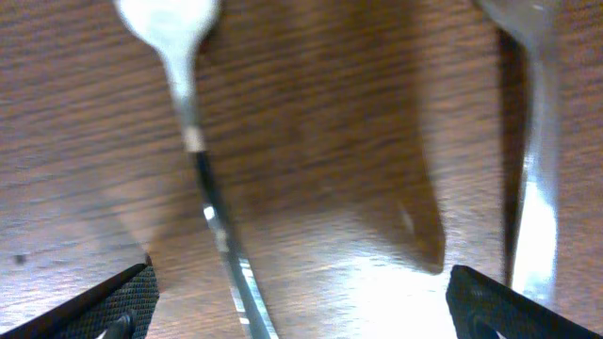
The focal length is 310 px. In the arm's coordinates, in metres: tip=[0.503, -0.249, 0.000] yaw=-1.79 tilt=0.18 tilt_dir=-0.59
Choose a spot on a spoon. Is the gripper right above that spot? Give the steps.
Spoon: pixel (171, 24)
Going straight down, the gripper lands at: (297, 270)
Gap right in the image ≈ -0.033 m
Gap up in the image ≈ 0.073 m
Image right, in the arm's axes = (cos(yaw), sin(yaw)) = (cos(-1.79), sin(-1.79)) = (-0.217, -0.976)
Image up, in the arm's axes = (-sin(yaw), cos(yaw)) = (0.976, -0.217)
Move = gap right · image right + gap up · image up = -0.033 · (-0.217, -0.976) + 0.073 · (0.976, -0.217) = (0.078, 0.016) m
Target = tip + move = (0.503, -0.249) + (0.078, 0.016) = (0.581, -0.233) m
Distance to move = √(0.078² + 0.016²) = 0.080 m
Lined up (within 0.02 m)? 0.080 ≥ 0.02, so no
